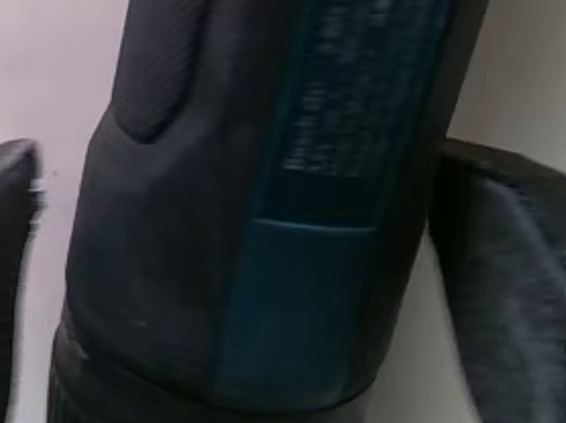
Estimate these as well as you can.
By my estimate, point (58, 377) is 4 inches from the camera.
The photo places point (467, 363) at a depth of 4 inches.
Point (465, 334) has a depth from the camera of 4 inches.
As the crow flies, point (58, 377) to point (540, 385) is 2 inches.
